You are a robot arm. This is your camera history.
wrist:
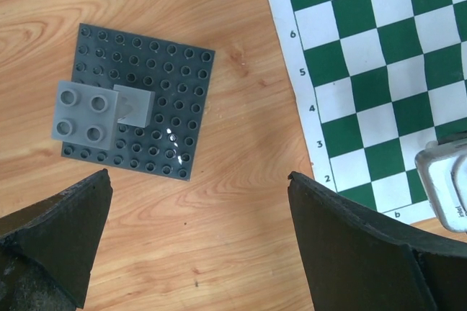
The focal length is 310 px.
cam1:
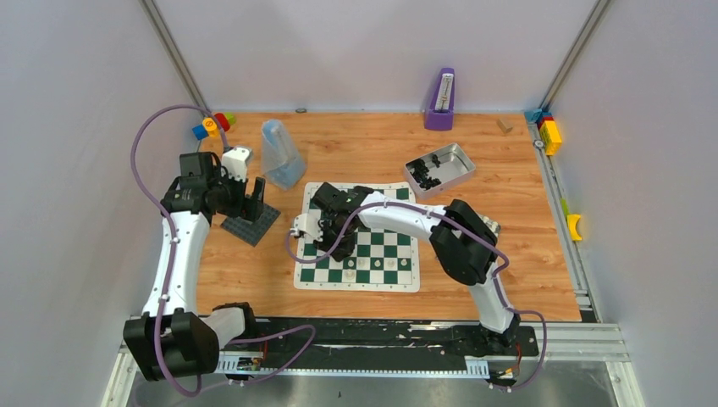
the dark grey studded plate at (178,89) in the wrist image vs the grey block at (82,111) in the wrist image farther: the dark grey studded plate
